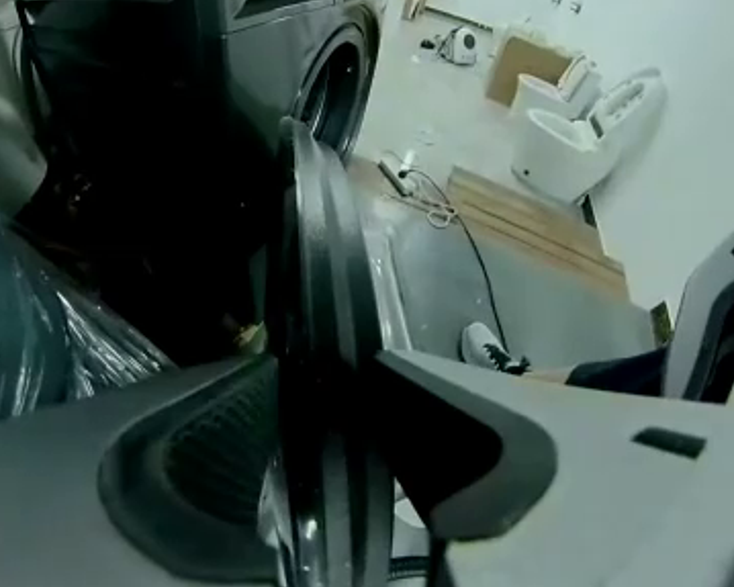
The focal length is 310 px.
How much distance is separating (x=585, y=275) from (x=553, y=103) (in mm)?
1618

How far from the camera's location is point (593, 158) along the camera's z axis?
1.582 meters

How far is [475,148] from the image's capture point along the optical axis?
6.534ft

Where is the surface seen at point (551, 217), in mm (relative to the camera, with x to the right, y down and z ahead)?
(1045, -373, 1613)

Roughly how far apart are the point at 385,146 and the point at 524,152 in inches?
37.05

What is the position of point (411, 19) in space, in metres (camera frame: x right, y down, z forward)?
(0.871, -4.123, 3.567)

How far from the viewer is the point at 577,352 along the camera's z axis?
3.296 feet

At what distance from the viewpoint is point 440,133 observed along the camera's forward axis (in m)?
1.979

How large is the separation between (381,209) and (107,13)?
0.989m

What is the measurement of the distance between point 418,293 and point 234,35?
2.791ft

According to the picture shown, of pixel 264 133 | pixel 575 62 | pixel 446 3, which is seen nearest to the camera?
pixel 264 133

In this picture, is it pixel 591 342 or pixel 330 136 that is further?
pixel 591 342

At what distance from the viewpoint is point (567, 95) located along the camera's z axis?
1976mm

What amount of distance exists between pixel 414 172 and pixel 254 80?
41.01 inches

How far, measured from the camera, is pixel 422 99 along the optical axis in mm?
2212

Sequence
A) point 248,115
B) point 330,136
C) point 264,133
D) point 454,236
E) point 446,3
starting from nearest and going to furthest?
point 248,115 < point 264,133 < point 330,136 < point 454,236 < point 446,3

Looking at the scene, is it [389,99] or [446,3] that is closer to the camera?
[389,99]

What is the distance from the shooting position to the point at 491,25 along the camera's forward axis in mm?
3908

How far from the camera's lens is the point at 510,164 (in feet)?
6.504

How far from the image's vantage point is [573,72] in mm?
1930

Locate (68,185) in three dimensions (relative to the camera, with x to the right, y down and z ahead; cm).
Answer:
(-51.9, -15.7, 36.5)

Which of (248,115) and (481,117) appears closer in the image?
(248,115)

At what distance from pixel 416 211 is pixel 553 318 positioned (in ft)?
2.033
